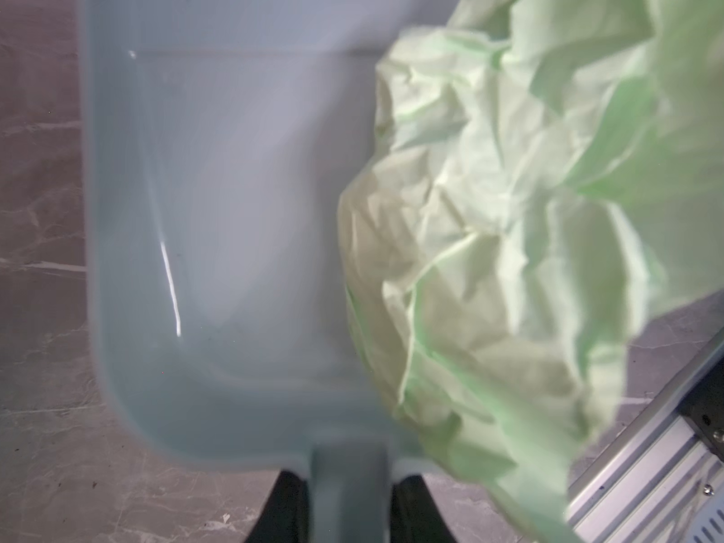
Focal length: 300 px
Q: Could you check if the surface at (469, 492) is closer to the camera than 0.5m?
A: yes
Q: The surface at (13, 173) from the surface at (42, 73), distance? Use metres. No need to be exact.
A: 0.09m
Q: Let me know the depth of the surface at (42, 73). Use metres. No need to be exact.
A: 0.26m
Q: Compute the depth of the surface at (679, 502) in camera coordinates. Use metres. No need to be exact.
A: 0.31m
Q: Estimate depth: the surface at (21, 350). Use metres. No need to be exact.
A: 0.26m
